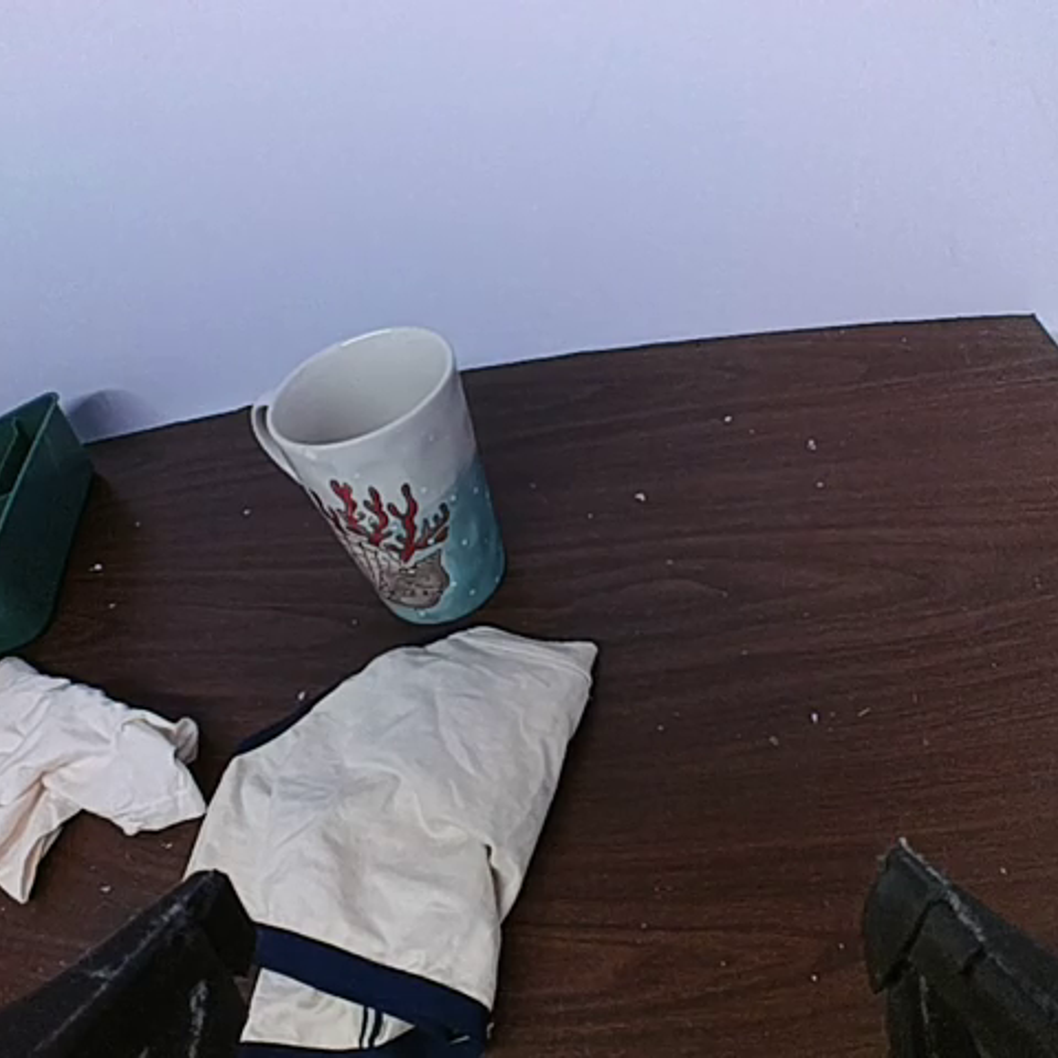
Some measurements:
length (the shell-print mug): 15.3 cm.
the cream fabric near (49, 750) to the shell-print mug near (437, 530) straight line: 25.7 cm.
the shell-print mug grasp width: 8.4 cm.
